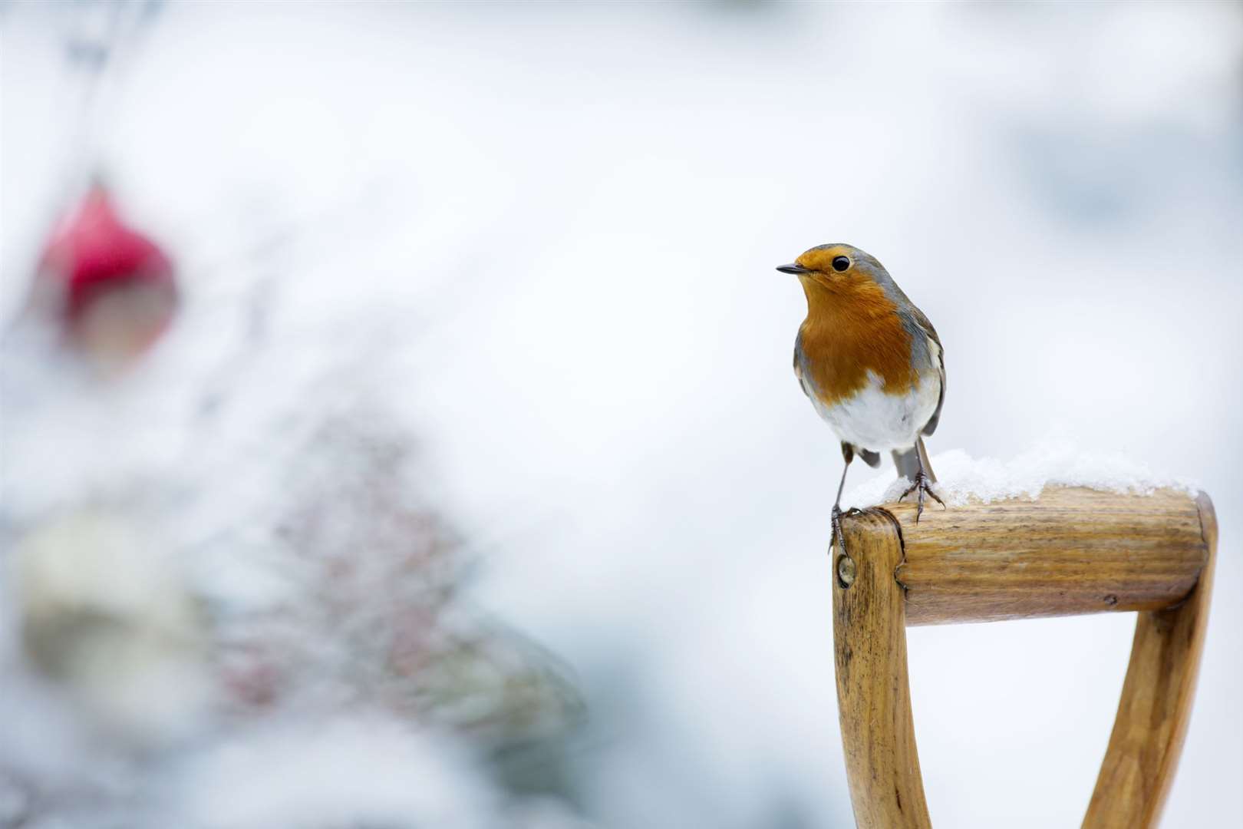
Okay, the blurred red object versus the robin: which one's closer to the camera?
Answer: The robin
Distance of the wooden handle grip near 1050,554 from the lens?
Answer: 49.0cm
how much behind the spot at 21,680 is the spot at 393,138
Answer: 13.7cm
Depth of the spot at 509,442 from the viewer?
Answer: 77.4cm
